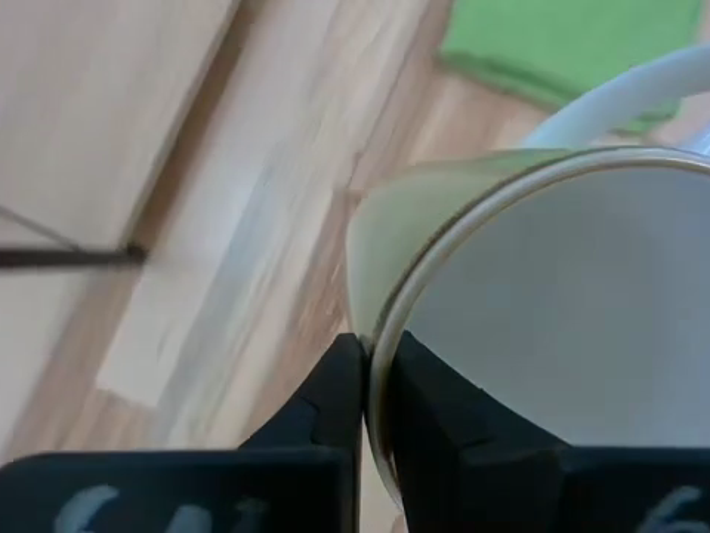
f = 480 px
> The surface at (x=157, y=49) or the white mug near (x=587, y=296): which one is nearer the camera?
the white mug near (x=587, y=296)
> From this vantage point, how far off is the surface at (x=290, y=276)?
31.8 cm
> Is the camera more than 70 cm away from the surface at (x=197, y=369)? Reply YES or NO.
NO
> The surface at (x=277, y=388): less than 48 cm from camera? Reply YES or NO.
YES
